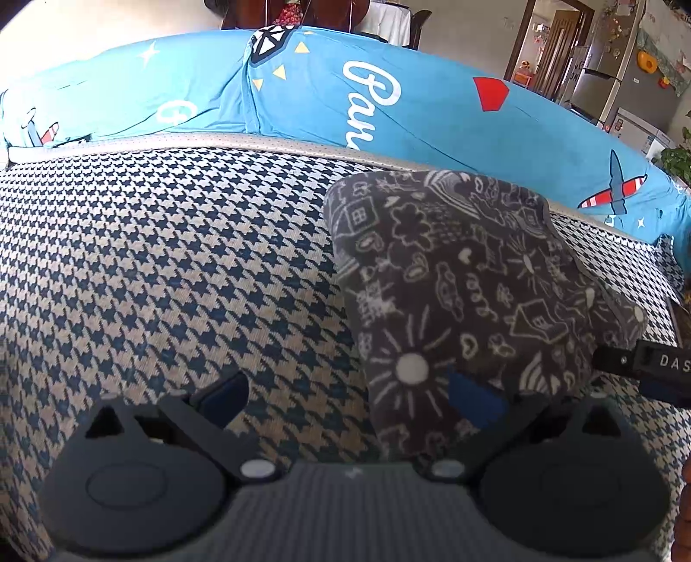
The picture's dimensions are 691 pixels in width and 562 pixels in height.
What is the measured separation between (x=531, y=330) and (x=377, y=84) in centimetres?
35.9

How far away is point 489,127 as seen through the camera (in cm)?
39.8

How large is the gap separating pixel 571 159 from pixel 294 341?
553 millimetres

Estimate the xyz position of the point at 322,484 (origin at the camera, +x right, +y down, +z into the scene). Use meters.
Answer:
(-0.006, 0.035, 0.054)

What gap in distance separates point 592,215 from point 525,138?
0.207 metres

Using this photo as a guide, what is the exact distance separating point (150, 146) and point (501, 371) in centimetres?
45.1

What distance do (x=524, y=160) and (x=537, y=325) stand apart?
0.379m

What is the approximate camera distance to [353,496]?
0.168ft

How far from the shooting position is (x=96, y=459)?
48 millimetres

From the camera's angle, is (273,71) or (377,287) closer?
(377,287)

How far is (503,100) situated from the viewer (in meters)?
0.377

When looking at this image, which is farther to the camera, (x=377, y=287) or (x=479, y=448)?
(x=377, y=287)

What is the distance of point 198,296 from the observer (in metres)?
0.207

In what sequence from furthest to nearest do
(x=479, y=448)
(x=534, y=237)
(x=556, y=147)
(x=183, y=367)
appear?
1. (x=556, y=147)
2. (x=534, y=237)
3. (x=183, y=367)
4. (x=479, y=448)

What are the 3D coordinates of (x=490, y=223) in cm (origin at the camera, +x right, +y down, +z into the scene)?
(10.5, -5.9, 22.6)

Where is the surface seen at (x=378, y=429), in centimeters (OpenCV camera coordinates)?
(1.3, 6.3, 15.1)

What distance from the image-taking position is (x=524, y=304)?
189mm

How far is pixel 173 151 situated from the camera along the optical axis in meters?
0.327

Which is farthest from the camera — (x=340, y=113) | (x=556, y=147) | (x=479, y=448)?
(x=556, y=147)

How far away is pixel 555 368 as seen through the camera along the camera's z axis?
16.7cm

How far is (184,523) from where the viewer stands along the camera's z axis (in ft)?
0.133

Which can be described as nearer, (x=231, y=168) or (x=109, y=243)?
(x=109, y=243)

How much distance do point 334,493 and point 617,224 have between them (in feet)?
2.338
